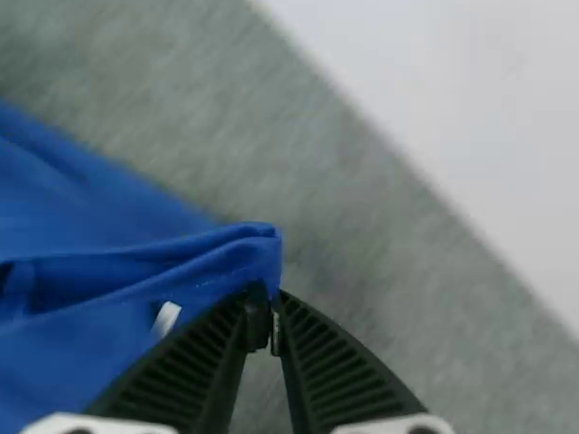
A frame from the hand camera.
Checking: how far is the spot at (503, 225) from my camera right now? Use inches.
15.9 in
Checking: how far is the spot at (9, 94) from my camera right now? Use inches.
9.9 in
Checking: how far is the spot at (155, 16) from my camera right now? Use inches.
11.7 in
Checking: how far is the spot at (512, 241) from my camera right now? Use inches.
16.2 in
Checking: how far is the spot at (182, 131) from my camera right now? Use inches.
11.6 in
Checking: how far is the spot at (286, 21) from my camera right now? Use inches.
13.7 in
